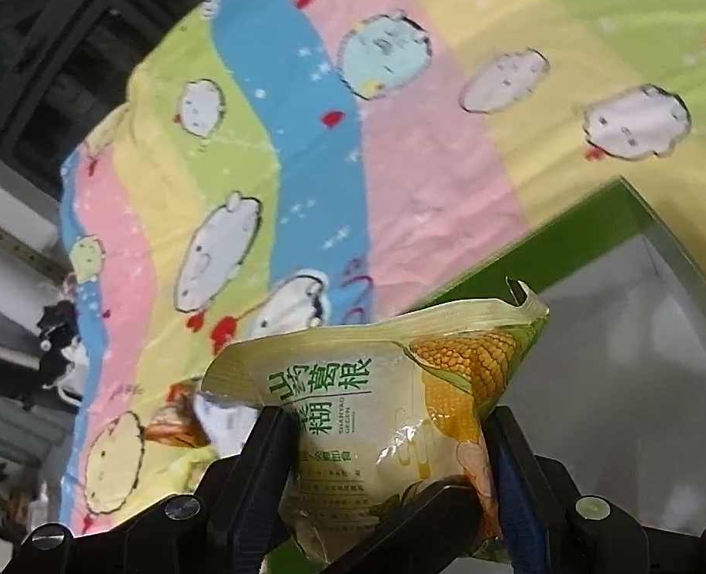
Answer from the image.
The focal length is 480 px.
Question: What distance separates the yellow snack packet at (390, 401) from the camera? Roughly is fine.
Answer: The depth is 10 centimeters.

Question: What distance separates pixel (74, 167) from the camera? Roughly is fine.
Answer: The depth is 70 centimeters.

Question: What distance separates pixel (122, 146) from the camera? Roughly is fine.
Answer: The depth is 62 centimeters.

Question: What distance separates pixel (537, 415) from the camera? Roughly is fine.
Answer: The depth is 20 centimeters.

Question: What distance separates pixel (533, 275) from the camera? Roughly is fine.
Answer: The depth is 19 centimeters.

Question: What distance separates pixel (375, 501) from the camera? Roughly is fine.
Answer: The depth is 10 centimeters.

